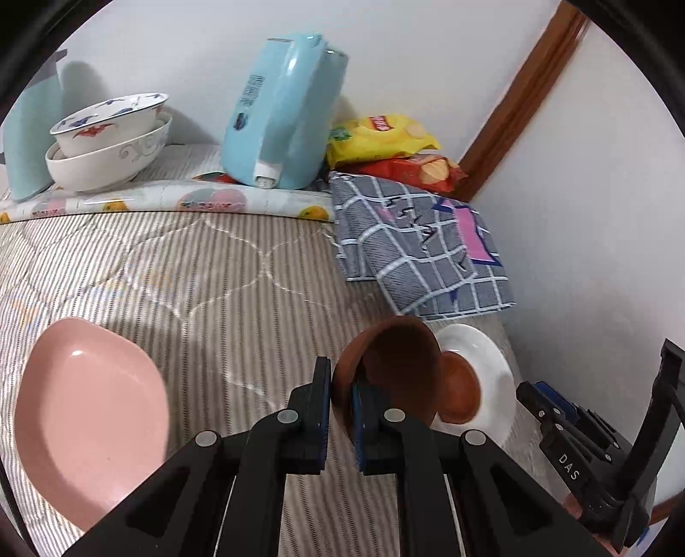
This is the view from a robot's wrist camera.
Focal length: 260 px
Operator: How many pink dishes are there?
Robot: One
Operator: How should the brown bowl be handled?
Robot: Grip its rim gently
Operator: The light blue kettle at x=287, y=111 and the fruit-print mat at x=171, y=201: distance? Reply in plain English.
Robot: Straight line: 15.7 cm.
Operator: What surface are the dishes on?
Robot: A striped, quilted cloth
